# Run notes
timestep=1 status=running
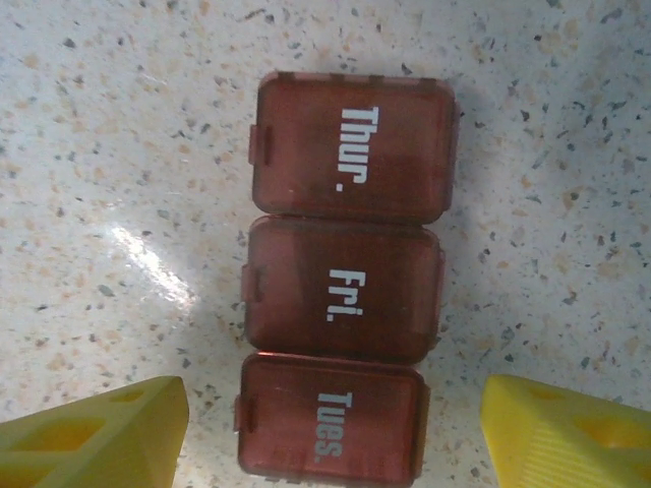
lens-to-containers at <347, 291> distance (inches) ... 3.5
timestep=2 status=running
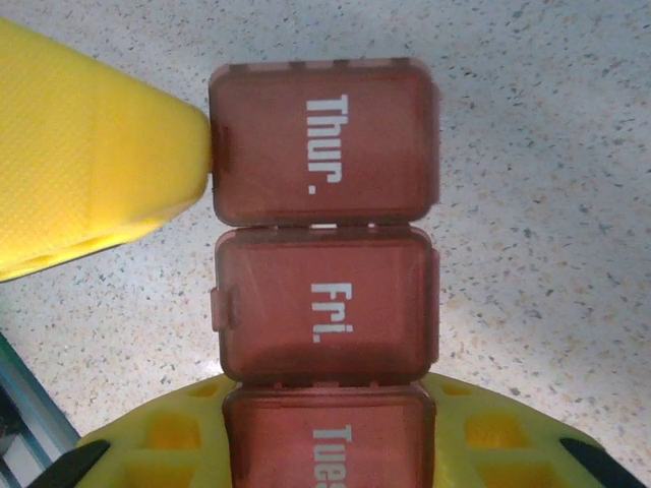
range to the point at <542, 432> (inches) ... 2.7
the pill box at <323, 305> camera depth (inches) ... 2.7
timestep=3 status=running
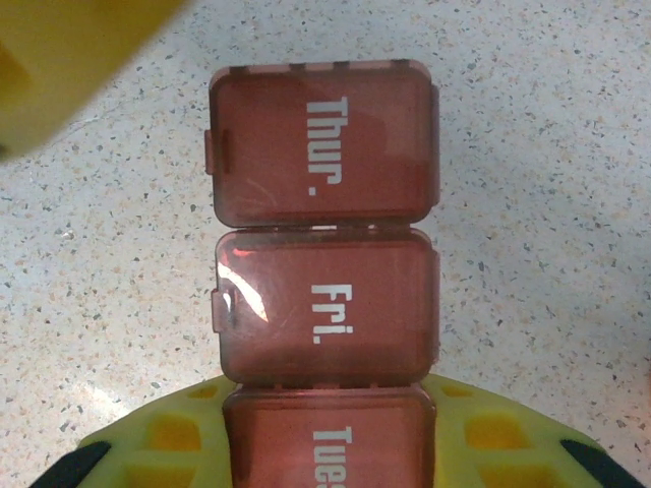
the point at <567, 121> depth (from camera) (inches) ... 8.7
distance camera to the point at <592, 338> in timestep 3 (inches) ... 7.7
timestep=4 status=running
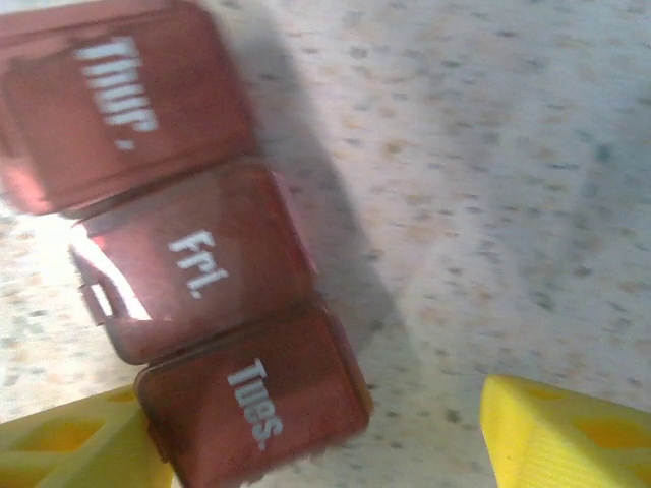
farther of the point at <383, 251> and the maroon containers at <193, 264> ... point at <383, 251>
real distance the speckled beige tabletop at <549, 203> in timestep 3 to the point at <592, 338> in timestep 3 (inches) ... 2.8
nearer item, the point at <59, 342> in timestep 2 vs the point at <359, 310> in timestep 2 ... point at <359, 310> in timestep 2
